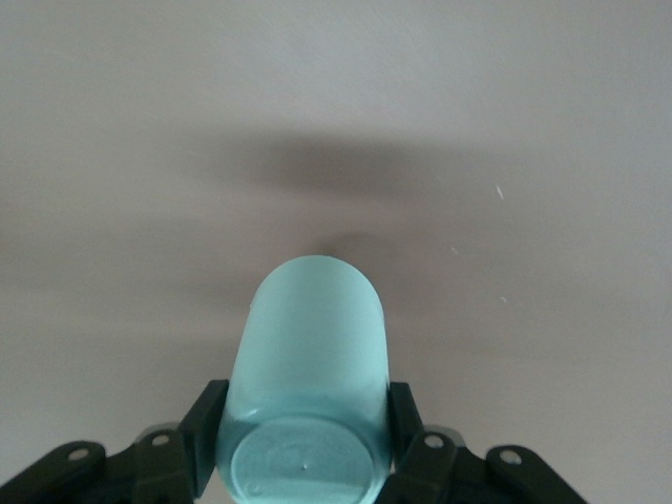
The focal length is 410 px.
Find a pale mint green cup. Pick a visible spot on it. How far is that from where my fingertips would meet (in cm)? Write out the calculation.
Where the fingertips would meet: at (311, 401), depth ≈ 16.4 cm
Pale mint green cup: at (305, 438), depth ≈ 12.4 cm
Ahead = object depth - fingertip depth = 12.4 - 16.4 = -4.0 cm
Right of the fingertips ≈ 0.0 cm
Down from the fingertips ≈ -0.3 cm
Total distance = sqrt(ahead^2 + right^2 + down^2) = sqrt((-4.0)^2 + 0.0^2 + (-0.3)^2) = 4.0 cm
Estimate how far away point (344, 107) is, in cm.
24.5
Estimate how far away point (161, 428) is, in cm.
12.0
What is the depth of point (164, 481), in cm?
9.2
